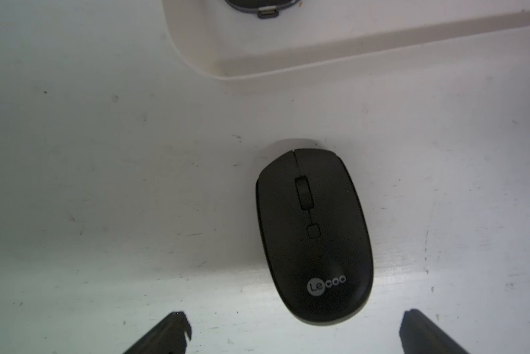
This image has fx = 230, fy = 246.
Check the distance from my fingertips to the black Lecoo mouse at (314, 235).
4.2 centimeters away.
